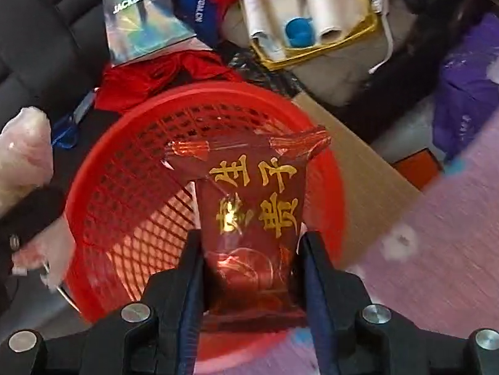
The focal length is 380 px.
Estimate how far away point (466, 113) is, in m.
0.801
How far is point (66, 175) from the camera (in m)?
0.828
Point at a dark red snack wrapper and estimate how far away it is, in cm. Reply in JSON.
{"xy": [247, 179], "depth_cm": 10.2}
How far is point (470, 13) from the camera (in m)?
0.845
